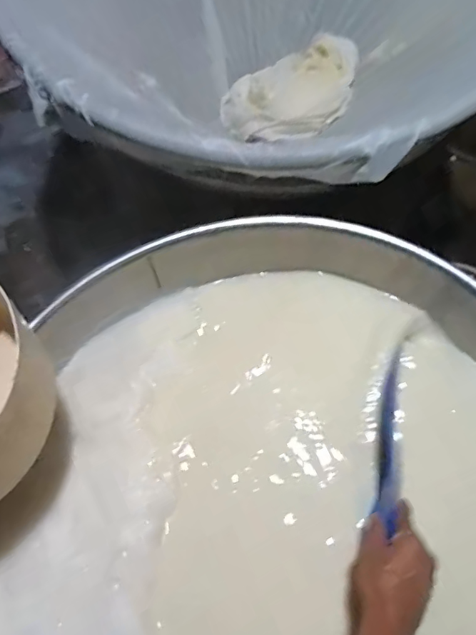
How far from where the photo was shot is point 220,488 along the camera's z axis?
0.705 meters

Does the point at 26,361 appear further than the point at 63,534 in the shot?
No

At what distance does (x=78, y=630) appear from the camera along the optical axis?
616 millimetres

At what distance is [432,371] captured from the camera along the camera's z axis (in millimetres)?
796

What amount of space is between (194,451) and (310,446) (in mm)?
170

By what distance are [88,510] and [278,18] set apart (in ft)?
3.535

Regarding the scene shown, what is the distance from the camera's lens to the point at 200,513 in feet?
2.252

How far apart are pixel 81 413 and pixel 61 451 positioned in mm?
79

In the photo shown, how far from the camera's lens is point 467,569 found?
0.698 metres

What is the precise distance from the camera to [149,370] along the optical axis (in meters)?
0.770

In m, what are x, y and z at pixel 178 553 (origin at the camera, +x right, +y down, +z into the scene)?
(-0.077, 0.310, 0.660)

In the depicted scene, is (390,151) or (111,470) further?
(111,470)

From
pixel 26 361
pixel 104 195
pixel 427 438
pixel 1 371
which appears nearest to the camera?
pixel 26 361

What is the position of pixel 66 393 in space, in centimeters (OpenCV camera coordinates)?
(-25.1, 11.3, 75.0)

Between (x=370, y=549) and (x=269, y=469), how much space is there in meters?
0.190

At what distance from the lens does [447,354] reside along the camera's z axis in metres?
0.778

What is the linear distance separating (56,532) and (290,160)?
57.5 centimetres

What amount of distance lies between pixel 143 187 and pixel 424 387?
1.344 m

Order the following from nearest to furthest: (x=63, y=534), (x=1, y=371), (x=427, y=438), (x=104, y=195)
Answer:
(x=1, y=371), (x=63, y=534), (x=427, y=438), (x=104, y=195)

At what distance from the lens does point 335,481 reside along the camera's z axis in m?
0.692

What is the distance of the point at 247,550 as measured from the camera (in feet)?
2.175

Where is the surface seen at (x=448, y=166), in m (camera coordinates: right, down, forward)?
(0.713, -0.509, 1.618)
